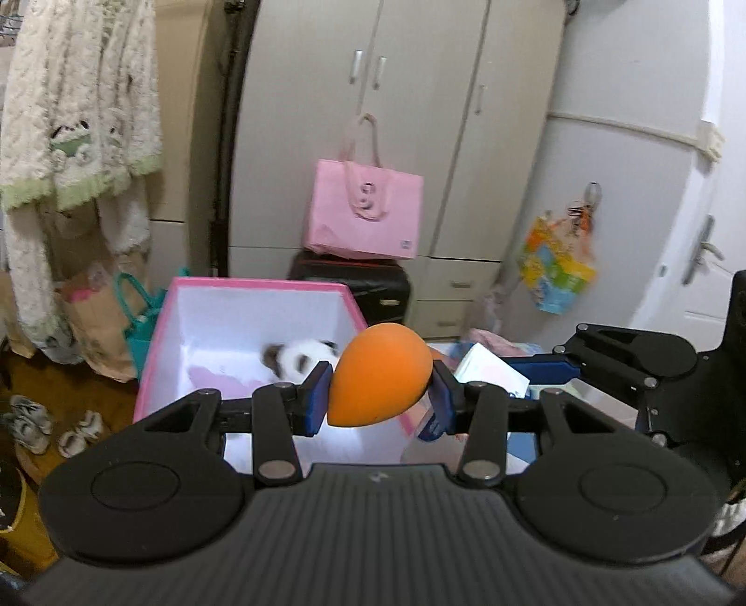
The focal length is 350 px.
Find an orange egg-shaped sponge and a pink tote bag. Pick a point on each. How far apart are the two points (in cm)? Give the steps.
Orange egg-shaped sponge: pixel (384, 371), depth ≈ 13.0 cm
Pink tote bag: pixel (363, 213), depth ≈ 95.2 cm
Gap across the image ≈ 24.0 cm
Depth gap = 95.2 - 13.0 = 82.2 cm
Straight-line distance = √(gap across the image² + depth gap²) = √(24.0² + 82.2²) = 85.6 cm
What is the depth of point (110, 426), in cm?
83.2
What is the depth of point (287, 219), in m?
1.018
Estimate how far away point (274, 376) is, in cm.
39.2
